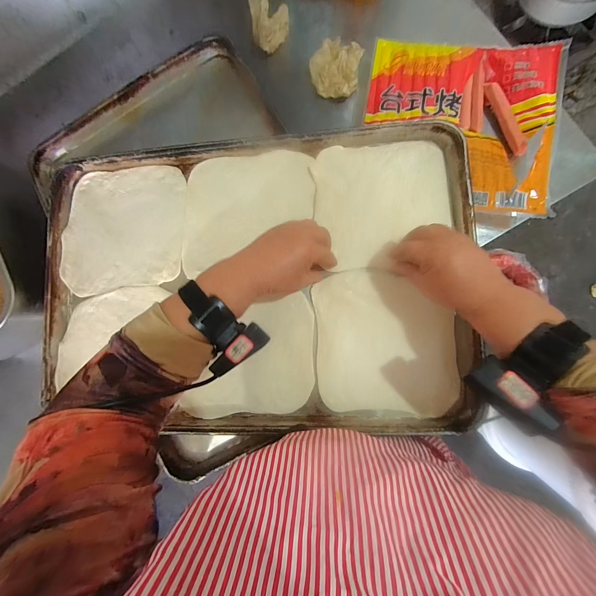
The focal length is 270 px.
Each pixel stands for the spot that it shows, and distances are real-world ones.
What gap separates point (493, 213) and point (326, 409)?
0.381m

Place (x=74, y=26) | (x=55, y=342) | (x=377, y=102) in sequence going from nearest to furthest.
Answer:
(x=55, y=342) → (x=377, y=102) → (x=74, y=26)

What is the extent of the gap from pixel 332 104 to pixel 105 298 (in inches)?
19.83

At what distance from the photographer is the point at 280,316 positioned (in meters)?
0.383

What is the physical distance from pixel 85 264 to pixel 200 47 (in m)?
0.404

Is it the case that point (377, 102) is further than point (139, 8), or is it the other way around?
point (139, 8)

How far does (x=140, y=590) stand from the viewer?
152mm

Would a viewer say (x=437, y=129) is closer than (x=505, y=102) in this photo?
Yes

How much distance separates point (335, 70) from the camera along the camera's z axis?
479 mm

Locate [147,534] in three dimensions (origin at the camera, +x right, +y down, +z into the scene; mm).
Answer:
(-105, 165, 191)

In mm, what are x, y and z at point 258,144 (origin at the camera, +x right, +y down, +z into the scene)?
(-57, -219, 392)

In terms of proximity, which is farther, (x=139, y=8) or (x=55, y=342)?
(x=139, y=8)

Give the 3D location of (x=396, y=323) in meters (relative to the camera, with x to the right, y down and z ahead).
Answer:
(0.132, 0.034, 0.366)

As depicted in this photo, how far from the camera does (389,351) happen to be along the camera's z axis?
367 mm

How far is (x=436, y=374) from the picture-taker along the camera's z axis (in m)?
0.356

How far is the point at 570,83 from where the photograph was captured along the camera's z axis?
912 mm

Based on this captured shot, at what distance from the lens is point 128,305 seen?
41.7cm

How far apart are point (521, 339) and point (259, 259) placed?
25.8 centimetres

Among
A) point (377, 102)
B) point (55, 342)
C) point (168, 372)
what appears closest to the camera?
point (168, 372)

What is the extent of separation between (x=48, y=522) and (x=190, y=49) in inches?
24.39

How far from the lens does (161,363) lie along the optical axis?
0.252 m

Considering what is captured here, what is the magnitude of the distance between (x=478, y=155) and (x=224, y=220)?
0.409 meters

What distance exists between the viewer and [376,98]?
45.2cm
